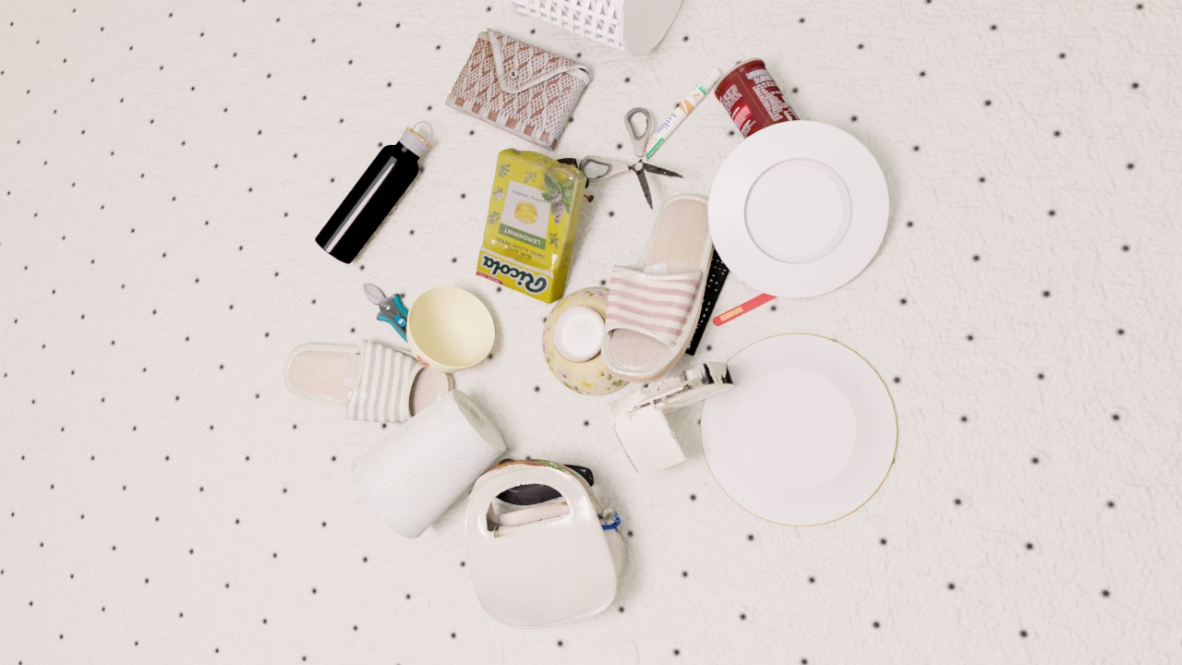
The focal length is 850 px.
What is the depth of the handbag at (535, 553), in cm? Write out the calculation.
Edge pixels: (542, 460), (542, 626)
Actual size across the view ≈ 20.5 cm
Apparent size = 626 - 460 = 166 px
Distance from the camera = focal length × actual size / apparent size = 850 × 20.5 / 166 = 105.0 cm
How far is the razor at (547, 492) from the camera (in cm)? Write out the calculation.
Edge pixels: (502, 501), (591, 469)
Actual size across the view ≈ 12.0 cm
Apparent size = √((591 - 502)² + (501 - 469)²) = 95 px
Distance from the camera = focal length × actual size / apparent size = 850 × 12.0 / 95 = 107.4 cm
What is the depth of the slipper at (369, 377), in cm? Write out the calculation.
Edge pixels: (293, 350), (430, 405)
Actual size across the view ≈ 20.6 cm
Apparent size = √((430 - 293)² + (405 - 350)²) = 148 px
Distance from the camera = focal length × actual size / apparent size = 850 × 20.6 / 148 = 118.3 cm
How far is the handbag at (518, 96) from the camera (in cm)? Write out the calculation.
Edge pixels: (464, 65), (573, 112)
Actual size across the view ≈ 16.5 cm
Apparent size = √((573 - 464)² + (112 - 65)²) = 119 px
Distance from the camera = focal length × actual size / apparent size = 850 × 16.5 / 119 = 117.9 cm
